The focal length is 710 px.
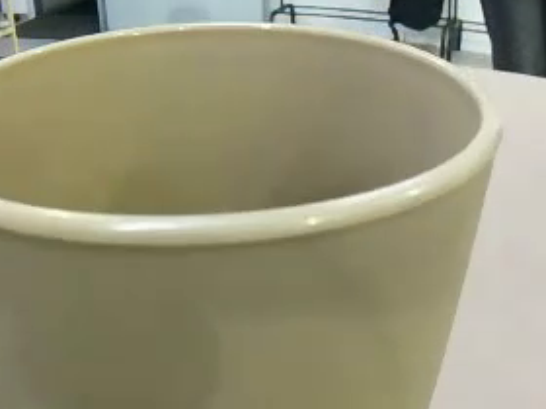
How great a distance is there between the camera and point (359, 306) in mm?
72

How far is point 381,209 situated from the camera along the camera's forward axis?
6.7cm

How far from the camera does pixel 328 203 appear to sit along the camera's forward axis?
6.6 centimetres

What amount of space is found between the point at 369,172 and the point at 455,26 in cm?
393.9

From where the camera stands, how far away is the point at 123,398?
7.2 centimetres

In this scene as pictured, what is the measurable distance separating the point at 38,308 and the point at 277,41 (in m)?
0.075

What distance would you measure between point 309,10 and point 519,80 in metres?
3.727

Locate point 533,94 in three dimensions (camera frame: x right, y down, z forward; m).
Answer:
(0.228, -0.098, 0.592)

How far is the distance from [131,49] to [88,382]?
0.069 metres

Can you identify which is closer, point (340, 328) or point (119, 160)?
point (340, 328)

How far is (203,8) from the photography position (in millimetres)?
4317

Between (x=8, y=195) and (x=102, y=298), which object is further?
(x=8, y=195)

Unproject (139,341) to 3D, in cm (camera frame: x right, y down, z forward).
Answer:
(-1.3, 1.3, 6.8)

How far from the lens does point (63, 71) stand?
0.115 metres

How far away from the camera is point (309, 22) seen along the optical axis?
4173 mm

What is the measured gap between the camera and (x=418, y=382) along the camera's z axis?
9.0 cm

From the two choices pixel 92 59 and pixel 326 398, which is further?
pixel 92 59

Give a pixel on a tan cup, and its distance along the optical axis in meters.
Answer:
[197, 357], 0.069 meters
